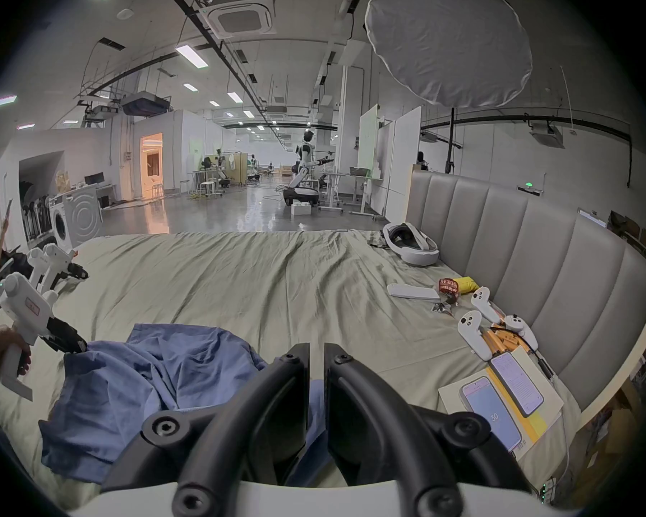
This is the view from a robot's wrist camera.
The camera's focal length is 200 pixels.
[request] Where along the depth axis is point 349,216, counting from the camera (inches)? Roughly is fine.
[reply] 141
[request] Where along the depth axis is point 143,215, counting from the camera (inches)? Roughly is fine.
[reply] 130
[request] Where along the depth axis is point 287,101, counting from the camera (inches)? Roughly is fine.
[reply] 223
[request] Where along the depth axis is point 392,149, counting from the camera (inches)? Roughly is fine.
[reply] 115
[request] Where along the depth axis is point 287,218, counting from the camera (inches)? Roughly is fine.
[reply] 125
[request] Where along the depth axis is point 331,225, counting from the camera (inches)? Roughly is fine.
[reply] 116
